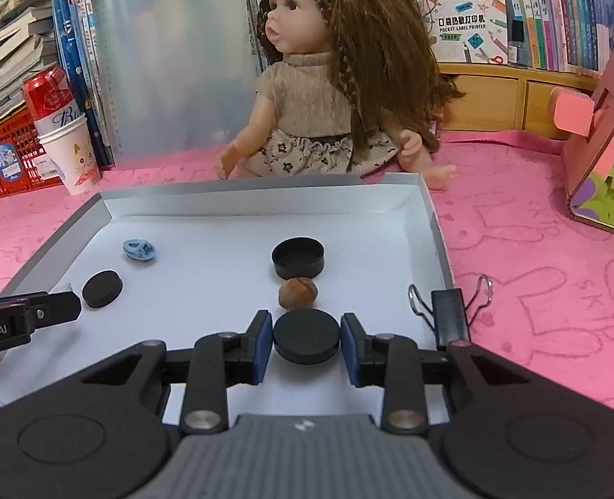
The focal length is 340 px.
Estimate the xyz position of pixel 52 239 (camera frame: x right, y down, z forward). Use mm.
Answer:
(-222, -7, 245)

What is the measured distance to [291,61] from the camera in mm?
283

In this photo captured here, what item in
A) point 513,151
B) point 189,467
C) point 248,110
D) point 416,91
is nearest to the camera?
point 189,467

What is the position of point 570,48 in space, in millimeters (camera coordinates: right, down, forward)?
(354, -263, 303)

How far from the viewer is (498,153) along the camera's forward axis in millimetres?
335

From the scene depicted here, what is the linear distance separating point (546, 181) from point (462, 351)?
0.295m

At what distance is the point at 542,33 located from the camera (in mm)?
290

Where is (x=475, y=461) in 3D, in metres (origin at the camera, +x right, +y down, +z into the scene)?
(0.027, 0.034, 0.043)

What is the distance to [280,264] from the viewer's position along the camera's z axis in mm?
220

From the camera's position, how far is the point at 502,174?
30.0 centimetres

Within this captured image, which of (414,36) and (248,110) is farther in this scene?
(248,110)

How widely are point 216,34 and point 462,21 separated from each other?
0.287m

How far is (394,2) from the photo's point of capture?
0.212 meters

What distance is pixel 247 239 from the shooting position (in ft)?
0.851

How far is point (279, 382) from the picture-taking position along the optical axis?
0.163m

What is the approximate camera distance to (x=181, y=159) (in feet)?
1.366

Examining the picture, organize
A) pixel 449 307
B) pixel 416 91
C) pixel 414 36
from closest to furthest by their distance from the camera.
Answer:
pixel 449 307 → pixel 414 36 → pixel 416 91

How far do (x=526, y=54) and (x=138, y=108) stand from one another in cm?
50.3

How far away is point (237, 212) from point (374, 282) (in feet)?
0.439

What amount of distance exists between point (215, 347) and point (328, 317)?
0.079 m

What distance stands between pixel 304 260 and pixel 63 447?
0.607 ft

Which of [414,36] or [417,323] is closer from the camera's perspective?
[417,323]

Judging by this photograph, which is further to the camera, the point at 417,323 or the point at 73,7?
the point at 73,7
